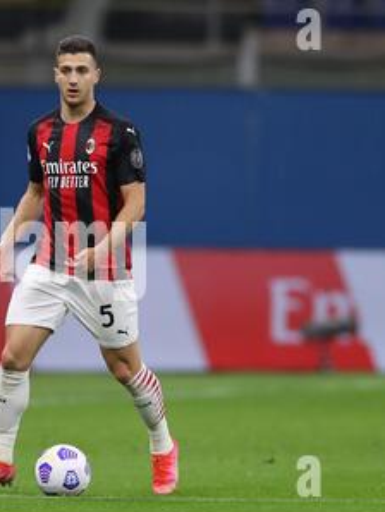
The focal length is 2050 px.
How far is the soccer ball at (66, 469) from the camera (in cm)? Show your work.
Edge pixels: (34, 469), (91, 469)
True size ≈ 30.0 cm
Apparent size = 91 - 34 = 57 px
Depth = focal length * true size / apparent size = 2050 * 30.0 / 57 = 1078.9 cm
